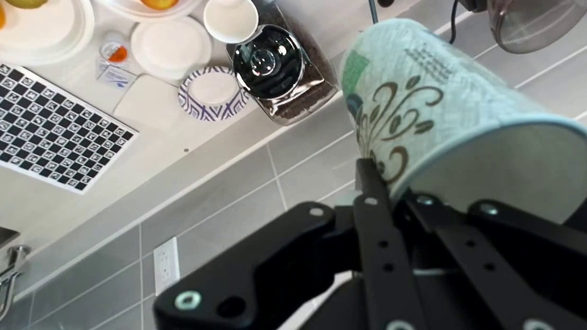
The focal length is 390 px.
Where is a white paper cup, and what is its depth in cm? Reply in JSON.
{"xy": [231, 12], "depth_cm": 64.7}
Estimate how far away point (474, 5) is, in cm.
63.0
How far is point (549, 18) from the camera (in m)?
0.53
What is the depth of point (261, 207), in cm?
83.4
